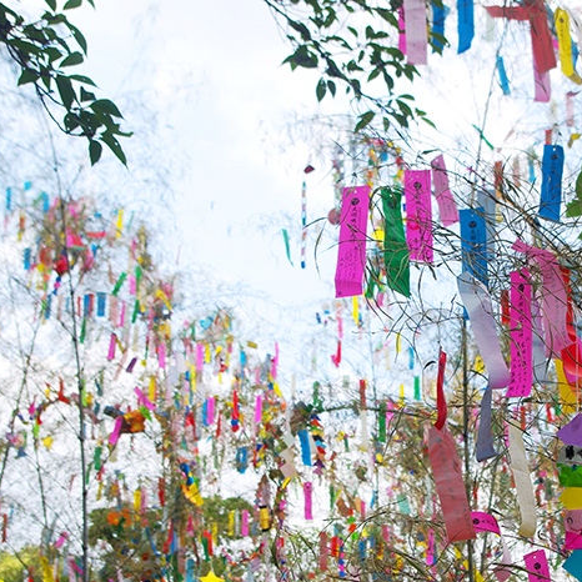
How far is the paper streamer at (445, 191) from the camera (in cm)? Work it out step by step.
Endpoints: (436, 157), (451, 225)
Physical size ≈ 15.7 cm
Size in pixels = √((451 - 436)² + (225 - 157)²) = 70 px
Focal length ≈ 990 px
Depth = focal length · physical size / size in pixels = 990 · 15.7 / 70 = 222.0 cm
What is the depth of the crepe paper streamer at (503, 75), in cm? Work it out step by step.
Endpoints: (498, 54), (506, 95)
Physical size ≈ 11.3 cm
Size in pixels = √((506 - 498)² + (95 - 54)²) = 42 px
Depth = focal length · physical size / size in pixels = 990 · 11.3 / 42 = 266.4 cm
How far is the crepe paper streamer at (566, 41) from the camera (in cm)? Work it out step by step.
Endpoints: (558, 7), (572, 81)
Physical size ≈ 17.1 cm
Size in pixels = √((572 - 558)² + (81 - 7)²) = 75 px
Depth = focal length · physical size / size in pixels = 990 · 17.1 / 75 = 225.7 cm
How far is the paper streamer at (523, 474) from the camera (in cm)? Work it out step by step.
Endpoints: (514, 425), (531, 538)
Physical size ≈ 22.5 cm
Size in pixels = √((531 - 514)² + (538 - 425)²) = 114 px
Depth = focal length · physical size / size in pixels = 990 · 22.5 / 114 = 195.4 cm
